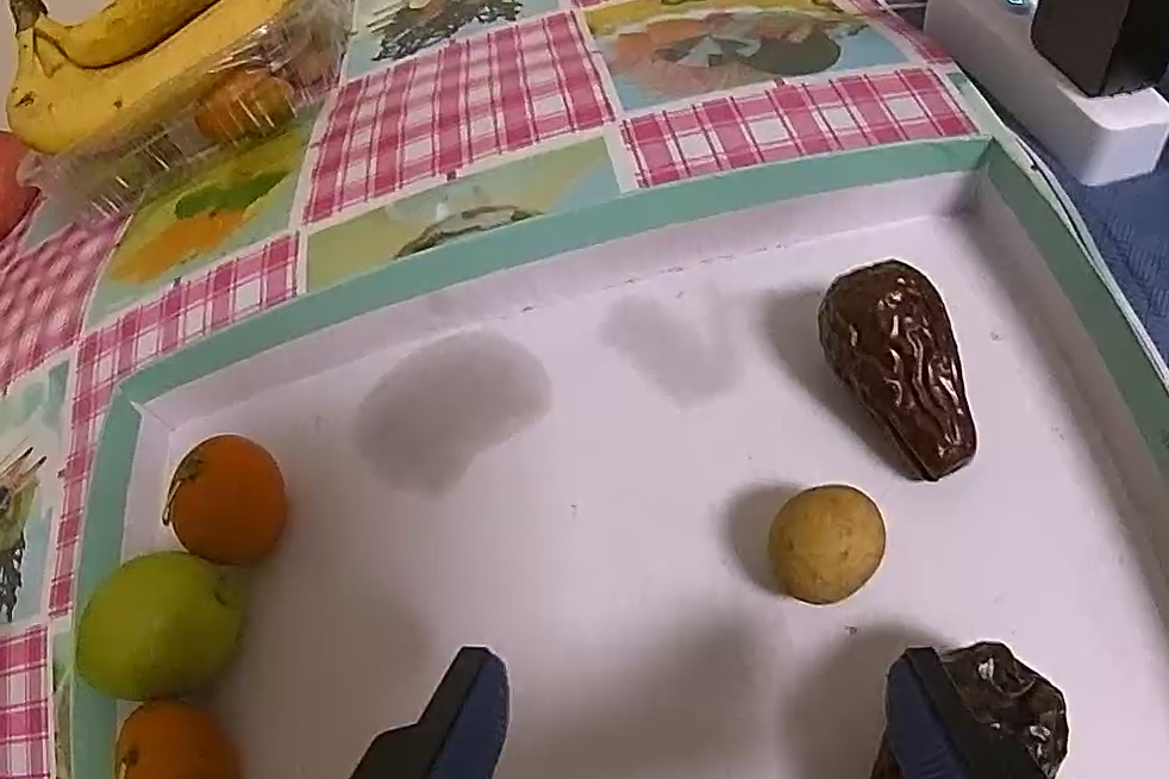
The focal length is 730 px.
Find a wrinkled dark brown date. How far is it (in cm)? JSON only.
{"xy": [889, 346], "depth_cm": 16.5}
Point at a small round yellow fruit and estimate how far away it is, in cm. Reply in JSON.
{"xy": [830, 534], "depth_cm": 15.3}
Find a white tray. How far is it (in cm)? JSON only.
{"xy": [547, 463], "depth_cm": 19.0}
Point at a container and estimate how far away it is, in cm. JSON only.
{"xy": [281, 70], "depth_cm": 26.7}
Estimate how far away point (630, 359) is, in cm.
20.2
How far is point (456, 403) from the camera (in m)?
0.201
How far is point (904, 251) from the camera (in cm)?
21.1
